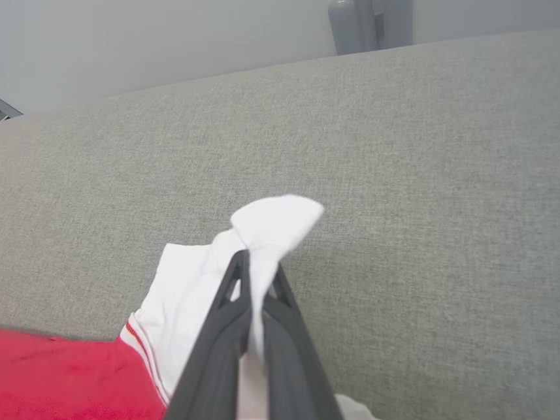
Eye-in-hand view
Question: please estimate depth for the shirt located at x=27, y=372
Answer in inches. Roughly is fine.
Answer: ~7 in.

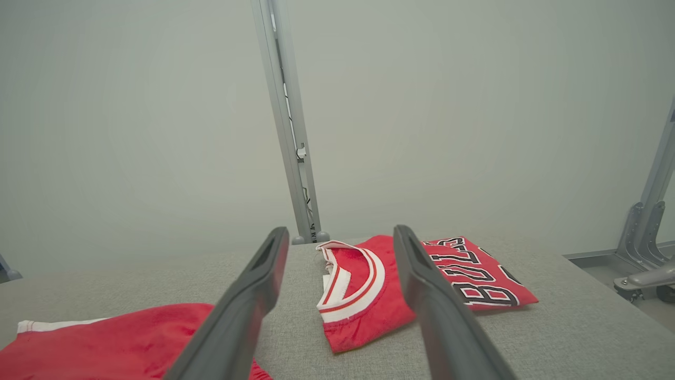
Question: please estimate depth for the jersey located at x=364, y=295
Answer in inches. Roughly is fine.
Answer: ~10 in.

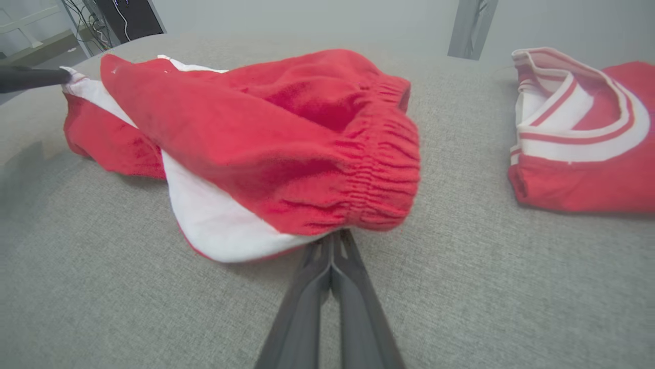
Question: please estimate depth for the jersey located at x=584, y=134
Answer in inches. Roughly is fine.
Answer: ~5 in.

